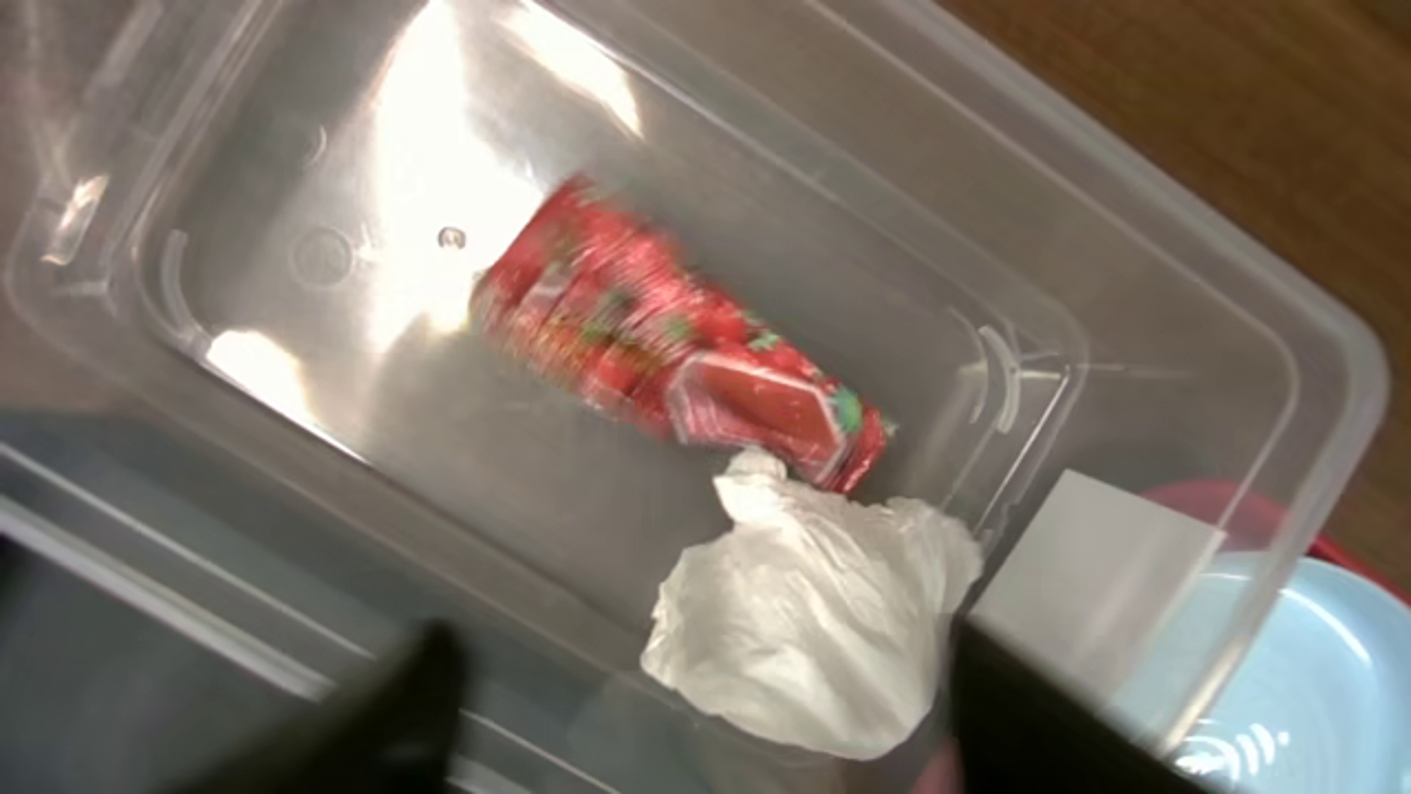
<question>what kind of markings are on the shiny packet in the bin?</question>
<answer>it has green patches and a pale-outlined panel on a red background.</answer>
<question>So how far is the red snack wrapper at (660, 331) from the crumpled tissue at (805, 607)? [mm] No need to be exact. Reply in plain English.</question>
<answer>95 mm</answer>
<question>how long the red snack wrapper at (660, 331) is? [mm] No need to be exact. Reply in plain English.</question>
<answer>138 mm, roughly.</answer>
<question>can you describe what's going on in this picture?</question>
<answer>a clear plastic bin is seen from above with a shiny red packet lying inside it, and a crumpled white tissue is near the dark gripper fingers at the bottom. a light blue dish sits at the lower right, and a brown wood-look surface shows in the top right corner.</answer>
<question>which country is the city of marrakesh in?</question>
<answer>marrakesh is in morocco.</answer>
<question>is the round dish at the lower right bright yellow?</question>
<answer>no, it's light blue</answer>
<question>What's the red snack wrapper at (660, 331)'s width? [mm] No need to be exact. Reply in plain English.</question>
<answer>About 50 mm.</answer>
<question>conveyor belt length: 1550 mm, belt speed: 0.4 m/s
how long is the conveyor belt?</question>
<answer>the conveyor belt is 1550 mm long.</answer>
